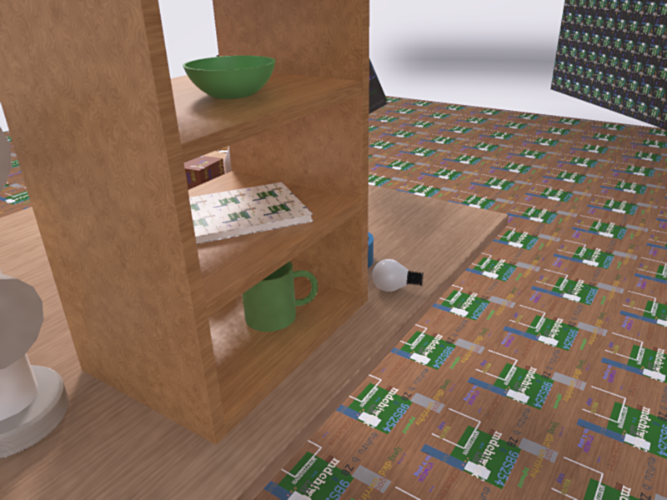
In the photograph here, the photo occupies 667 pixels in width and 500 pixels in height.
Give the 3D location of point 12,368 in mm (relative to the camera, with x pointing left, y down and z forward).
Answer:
(377, 139, 641)

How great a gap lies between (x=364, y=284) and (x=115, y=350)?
15.47 inches

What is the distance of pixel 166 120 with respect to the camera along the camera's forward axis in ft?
1.563

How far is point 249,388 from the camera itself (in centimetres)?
71.3

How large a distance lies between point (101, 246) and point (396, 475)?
1.149 meters

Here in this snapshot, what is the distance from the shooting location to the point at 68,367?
0.786 m

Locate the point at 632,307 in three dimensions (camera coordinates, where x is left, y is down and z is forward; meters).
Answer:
(-1.182, 0.229, 2.159)

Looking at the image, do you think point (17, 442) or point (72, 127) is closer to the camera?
point (72, 127)

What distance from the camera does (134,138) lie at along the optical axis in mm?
502

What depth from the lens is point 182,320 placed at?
0.583 meters

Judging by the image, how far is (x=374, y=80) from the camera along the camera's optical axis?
159.7 centimetres

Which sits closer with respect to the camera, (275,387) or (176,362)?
(176,362)

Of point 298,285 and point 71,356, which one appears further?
point 298,285

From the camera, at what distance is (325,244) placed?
899 mm

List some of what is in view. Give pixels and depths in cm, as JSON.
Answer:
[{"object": "bulb", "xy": [394, 276], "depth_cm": 91.5}, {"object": "mug", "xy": [275, 299], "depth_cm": 79.9}, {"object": "book", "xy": [246, 212], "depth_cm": 76.2}, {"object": "bowl", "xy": [230, 79], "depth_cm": 62.4}]

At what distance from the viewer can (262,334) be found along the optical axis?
0.816 meters

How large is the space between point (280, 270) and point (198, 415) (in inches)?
10.87
